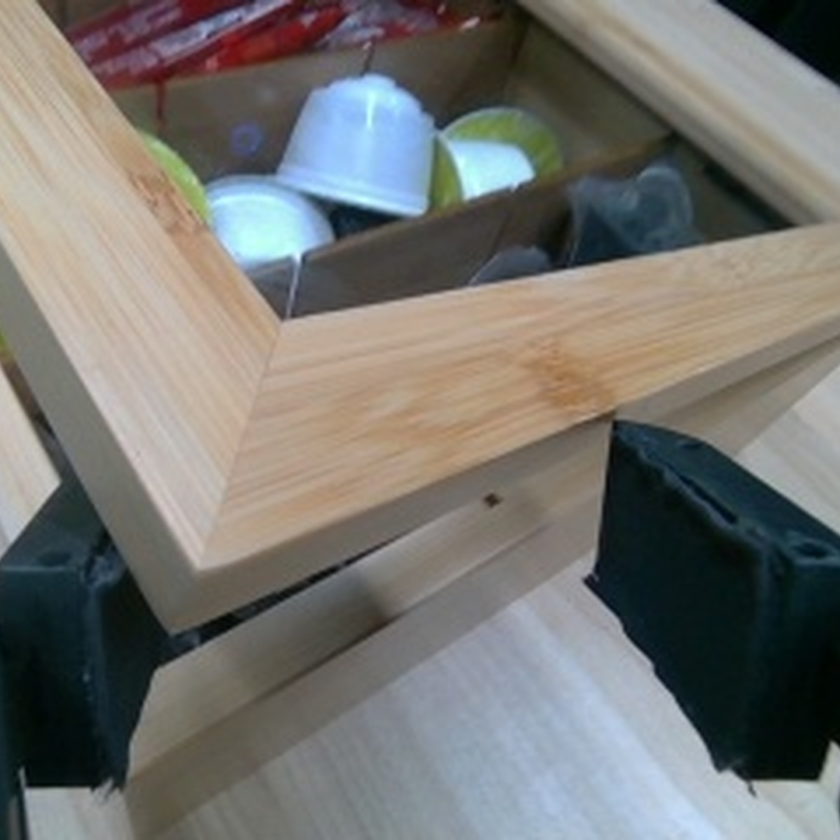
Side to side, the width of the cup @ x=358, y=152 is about 4 cm.
